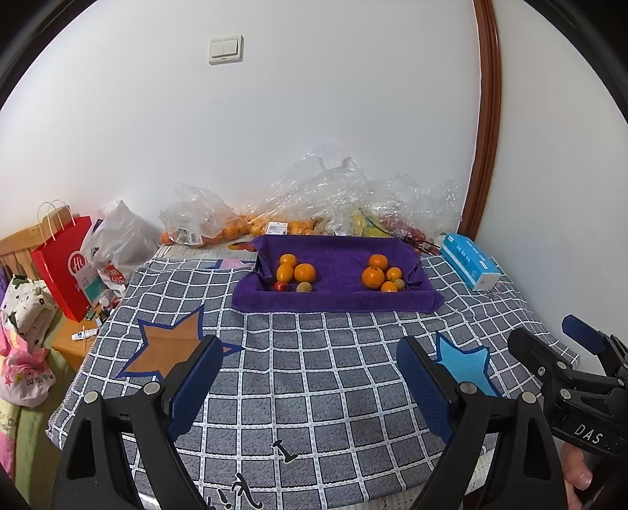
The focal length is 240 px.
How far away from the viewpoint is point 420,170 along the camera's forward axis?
634mm

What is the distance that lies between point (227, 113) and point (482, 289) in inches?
29.99

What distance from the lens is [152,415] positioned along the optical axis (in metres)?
0.05

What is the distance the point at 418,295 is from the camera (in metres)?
0.40

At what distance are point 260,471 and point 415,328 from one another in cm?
31.5

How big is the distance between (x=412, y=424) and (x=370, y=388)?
0.07 metres

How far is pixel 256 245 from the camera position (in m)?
0.49

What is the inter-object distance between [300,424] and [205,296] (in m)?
0.28

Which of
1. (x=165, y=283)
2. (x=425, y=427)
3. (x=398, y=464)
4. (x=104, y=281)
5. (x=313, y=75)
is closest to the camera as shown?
(x=398, y=464)

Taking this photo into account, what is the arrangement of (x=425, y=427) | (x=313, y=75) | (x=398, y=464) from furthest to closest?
(x=313, y=75)
(x=425, y=427)
(x=398, y=464)

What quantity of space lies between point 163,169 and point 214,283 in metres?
0.41

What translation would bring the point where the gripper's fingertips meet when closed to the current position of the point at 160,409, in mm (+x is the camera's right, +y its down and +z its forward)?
(-50, 11, -70)

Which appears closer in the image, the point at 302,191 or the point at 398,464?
the point at 398,464

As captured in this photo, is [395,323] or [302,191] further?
[302,191]

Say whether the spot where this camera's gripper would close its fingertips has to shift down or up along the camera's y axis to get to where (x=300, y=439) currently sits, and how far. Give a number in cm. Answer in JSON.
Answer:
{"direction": "down", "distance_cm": 15.1}

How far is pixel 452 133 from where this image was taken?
22.17 inches

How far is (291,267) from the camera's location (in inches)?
17.85

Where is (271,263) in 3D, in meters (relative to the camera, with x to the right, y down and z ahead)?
(-0.080, -0.020, 0.495)

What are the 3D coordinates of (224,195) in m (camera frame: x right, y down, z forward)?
(-0.240, -0.218, 0.626)

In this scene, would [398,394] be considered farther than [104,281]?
No

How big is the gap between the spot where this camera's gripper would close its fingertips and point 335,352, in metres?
0.22

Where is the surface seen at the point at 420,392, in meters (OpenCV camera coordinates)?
(0.045, 0.049, 0.082)

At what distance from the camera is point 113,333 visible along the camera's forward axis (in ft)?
0.98

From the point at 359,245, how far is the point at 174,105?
0.62m

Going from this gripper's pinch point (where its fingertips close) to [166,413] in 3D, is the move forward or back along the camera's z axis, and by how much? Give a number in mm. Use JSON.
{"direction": "back", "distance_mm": 71}

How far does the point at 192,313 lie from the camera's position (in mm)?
371

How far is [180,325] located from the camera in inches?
13.61
